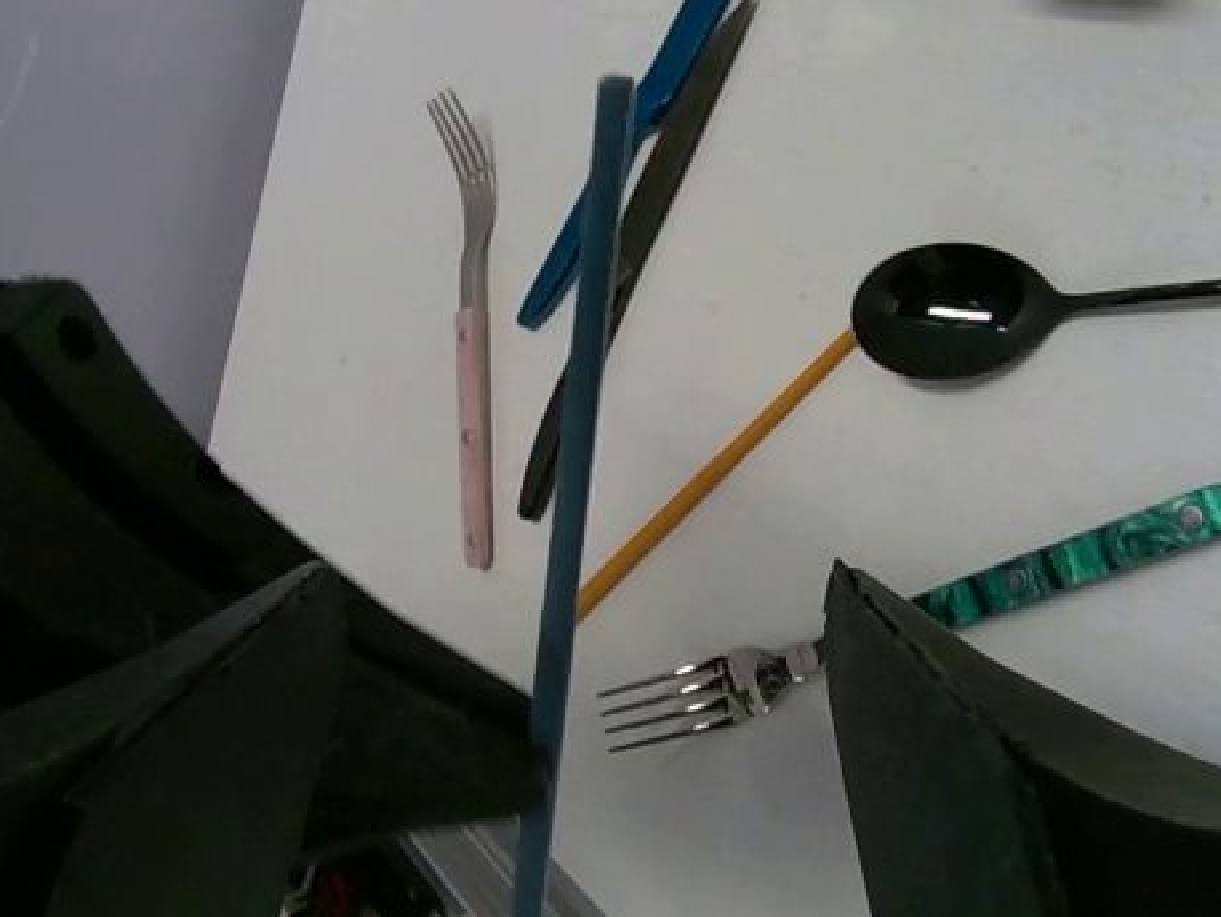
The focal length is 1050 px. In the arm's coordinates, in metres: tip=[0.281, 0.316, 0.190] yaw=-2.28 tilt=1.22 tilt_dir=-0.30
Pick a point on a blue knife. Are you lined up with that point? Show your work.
Blue knife: at (707, 6)
Where the gripper would land if lowered straight down: (1103, 614)
Gap right in the picture ≈ -0.123 m
Gap up in the picture ≈ 0.221 m
Picture right, in the arm's axes = (cos(yaw), sin(yaw)) = (cos(-2.28), sin(-2.28)) = (-0.651, -0.759)
Picture up, in the arm's axes = (-sin(yaw), cos(yaw)) = (0.759, -0.651)
Move = gap right · picture right + gap up · picture up = -0.123 · (-0.651, -0.759) + 0.221 · (0.759, -0.651) = (0.248, -0.051) m
New position = tip + move = (0.281, 0.316) + (0.248, -0.051) = (0.529, 0.265) m
Distance to move = √(0.248² + (-0.051)²) = 0.253 m
Lined up (within 0.02 m)? 0.253 ≥ 0.02, so no
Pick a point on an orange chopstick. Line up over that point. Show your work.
Orange chopstick: at (707, 481)
Where the gripper would land if lowered straight down: (1103, 614)
Gap right in the picture ≈ -0.133 m
Gap up in the picture ≈ 0.048 m
Picture right, in the arm's axes = (cos(yaw), sin(yaw)) = (cos(-2.28), sin(-2.28)) = (-0.651, -0.759)
Picture up, in the arm's axes = (-sin(yaw), cos(yaw)) = (0.759, -0.651)
Move = gap right · picture right + gap up · picture up = -0.133 · (-0.651, -0.759) + 0.048 · (0.759, -0.651) = (0.123, 0.070) m
New position = tip + move = (0.281, 0.316) + (0.123, 0.070) = (0.404, 0.386) m
Distance to move = √(0.123² + 0.070²) = 0.142 m
Lined up already (within 0.02 m)? 0.142 ≥ 0.02, so no
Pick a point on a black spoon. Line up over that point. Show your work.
Black spoon: at (942, 313)
Where the gripper would land if lowered straight down: (1103, 614)
Gap right in the picture ≈ -0.030 m
Gap up in the picture ≈ 0.081 m
Picture right, in the arm's axes = (cos(yaw), sin(yaw)) = (cos(-2.28), sin(-2.28)) = (-0.651, -0.759)
Picture up, in the arm's axes = (-sin(yaw), cos(yaw)) = (0.759, -0.651)
Move = gap right · picture right + gap up · picture up = -0.030 · (-0.651, -0.759) + 0.081 · (0.759, -0.651) = (0.081, -0.030) m
New position = tip + move = (0.281, 0.316) + (0.081, -0.030) = (0.362, 0.286) m
Distance to move = √(0.081² + (-0.030)²) = 0.086 m
Lined up already (within 0.02 m)? 0.086 ≥ 0.02, so no
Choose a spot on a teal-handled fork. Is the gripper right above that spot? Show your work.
Teal-handled fork: at (729, 689)
Where the gripper would land if lowered straight down: (1103, 614)
Gap right in the picture ≈ -0.127 m
Gap up in the picture ≈ -0.024 m
Picture right, in the arm's axes = (cos(yaw), sin(yaw)) = (cos(-2.28), sin(-2.28)) = (-0.651, -0.759)
Picture up, in the arm's axes = (-sin(yaw), cos(yaw)) = (0.759, -0.651)
Move = gap right · picture right + gap up · picture up = -0.127 · (-0.651, -0.759) + (-0.024) · (0.759, -0.651) = (0.064, 0.112) m
New position = tip + move = (0.281, 0.316) + (0.064, 0.112) = (0.345, 0.428) m
Distance to move = √(0.064² + 0.112²) = 0.129 m
Lined up (within 0.02 m)? 0.129 ≥ 0.02, so no
